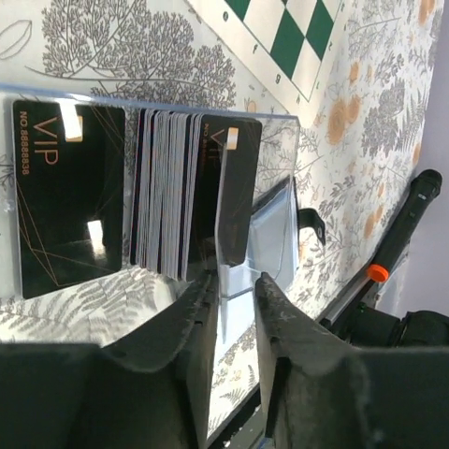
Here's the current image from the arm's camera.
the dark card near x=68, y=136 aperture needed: 5 centimetres
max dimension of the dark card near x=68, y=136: 8 centimetres
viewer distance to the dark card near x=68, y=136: 17 centimetres
